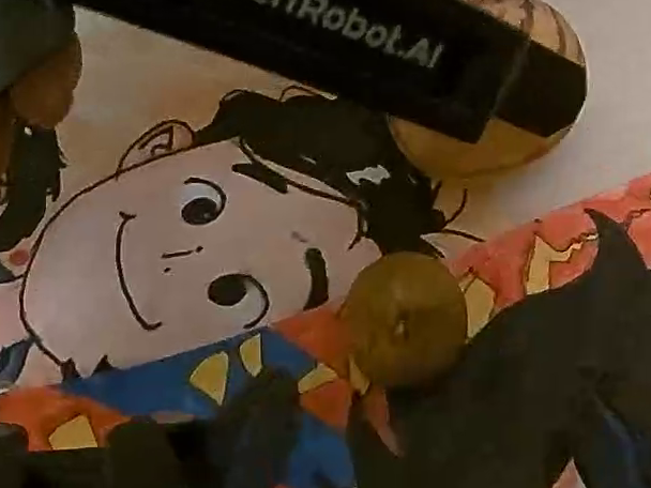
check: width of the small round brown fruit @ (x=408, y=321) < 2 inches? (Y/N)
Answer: Y
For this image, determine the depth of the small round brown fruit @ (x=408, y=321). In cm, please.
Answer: 16.4 centimetres
